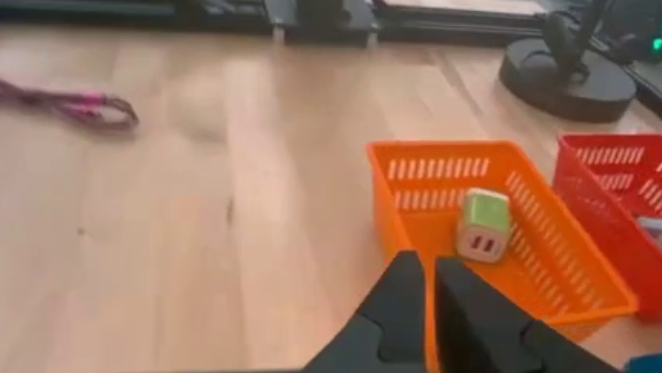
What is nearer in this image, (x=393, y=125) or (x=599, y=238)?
(x=599, y=238)

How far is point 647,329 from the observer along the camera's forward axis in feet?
0.975

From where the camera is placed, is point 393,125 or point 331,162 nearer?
point 331,162

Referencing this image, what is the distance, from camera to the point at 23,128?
0.400 meters

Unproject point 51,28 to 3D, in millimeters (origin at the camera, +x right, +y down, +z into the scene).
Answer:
(-270, -154, 529)

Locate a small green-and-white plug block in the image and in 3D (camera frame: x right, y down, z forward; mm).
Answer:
(484, 225), at (99, 25, 313)

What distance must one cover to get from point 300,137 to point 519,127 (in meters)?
0.219

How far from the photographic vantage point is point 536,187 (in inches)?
12.45

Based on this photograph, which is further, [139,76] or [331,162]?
[139,76]

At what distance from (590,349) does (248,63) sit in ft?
1.316

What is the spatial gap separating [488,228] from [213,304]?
0.172m

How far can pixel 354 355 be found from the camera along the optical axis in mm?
63

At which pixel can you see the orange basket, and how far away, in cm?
(516, 241), 33.0 cm

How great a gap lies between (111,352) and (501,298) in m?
0.236

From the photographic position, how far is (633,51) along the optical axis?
61.6cm

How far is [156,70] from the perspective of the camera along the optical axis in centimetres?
49.0

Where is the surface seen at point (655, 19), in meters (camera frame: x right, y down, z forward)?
(2.076, -1.079, 2.994)

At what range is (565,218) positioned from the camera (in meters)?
0.289

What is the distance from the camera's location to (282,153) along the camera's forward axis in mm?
408
